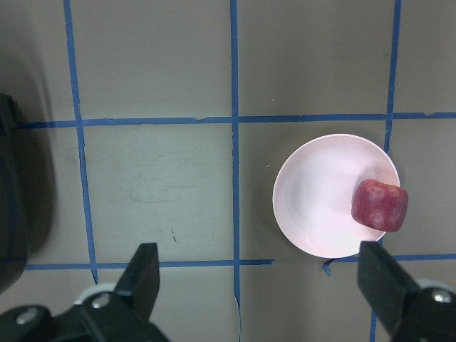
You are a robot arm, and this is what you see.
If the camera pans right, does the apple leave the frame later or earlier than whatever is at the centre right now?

later

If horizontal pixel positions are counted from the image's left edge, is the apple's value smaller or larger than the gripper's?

larger

